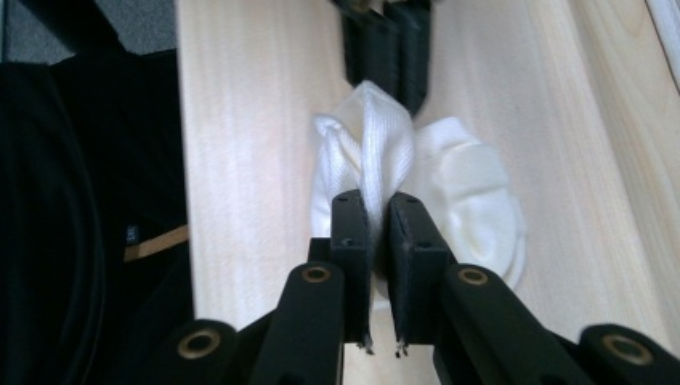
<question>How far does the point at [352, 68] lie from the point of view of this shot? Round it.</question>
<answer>The camera's distance to the point at [352, 68] comes out to 13 cm.</answer>
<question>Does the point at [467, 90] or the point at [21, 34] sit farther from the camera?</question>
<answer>Of the point at [467, 90] and the point at [21, 34], the one farther from the camera is the point at [21, 34].</answer>
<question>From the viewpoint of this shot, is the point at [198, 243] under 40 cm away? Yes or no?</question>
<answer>Yes.</answer>
